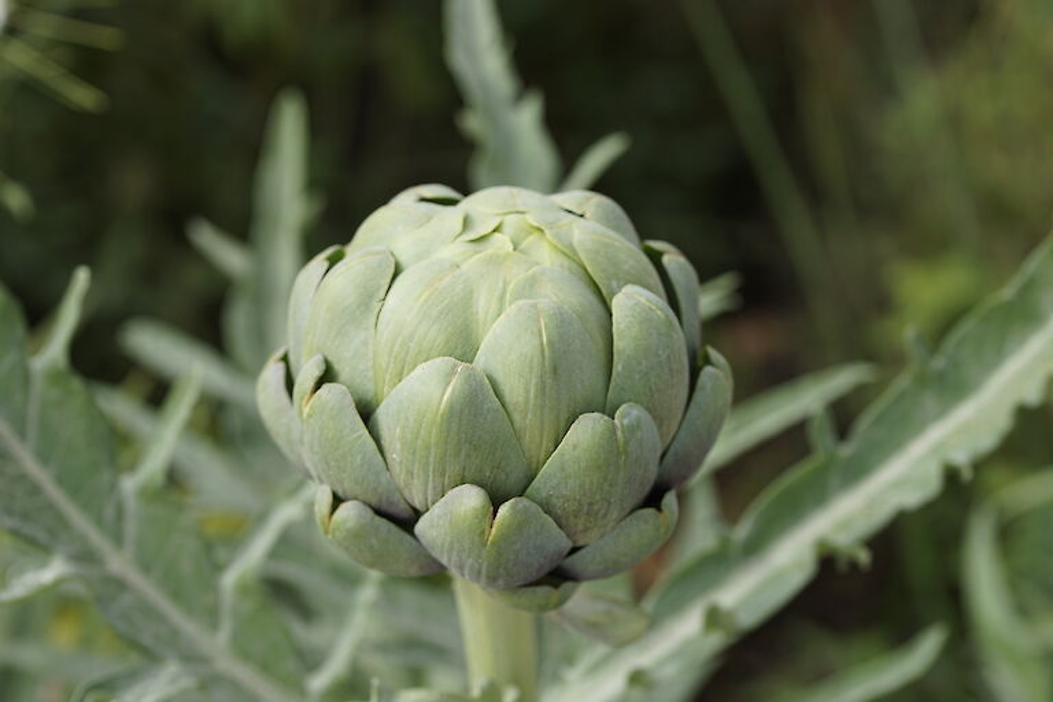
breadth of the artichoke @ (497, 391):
10 cm
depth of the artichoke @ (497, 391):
42 cm
